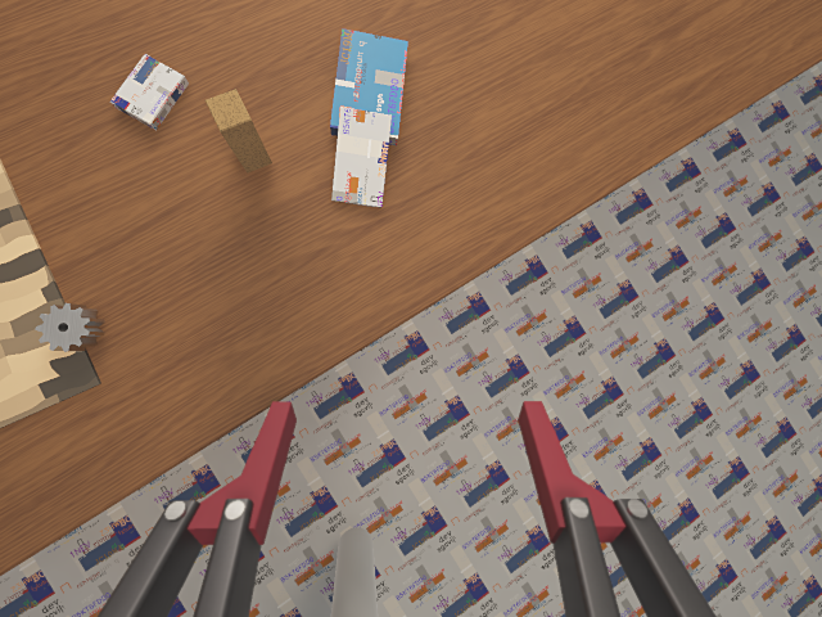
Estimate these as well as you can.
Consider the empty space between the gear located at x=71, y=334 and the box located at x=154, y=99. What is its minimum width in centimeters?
16.0
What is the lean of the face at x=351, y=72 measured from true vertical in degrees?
90
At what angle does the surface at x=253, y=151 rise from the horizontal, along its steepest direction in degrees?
90
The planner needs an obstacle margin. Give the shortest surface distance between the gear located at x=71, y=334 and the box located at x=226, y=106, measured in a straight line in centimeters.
16.7
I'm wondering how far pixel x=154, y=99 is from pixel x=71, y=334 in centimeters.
20.5
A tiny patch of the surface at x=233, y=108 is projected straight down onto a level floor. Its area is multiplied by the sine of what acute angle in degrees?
90
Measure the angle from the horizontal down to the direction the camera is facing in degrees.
81
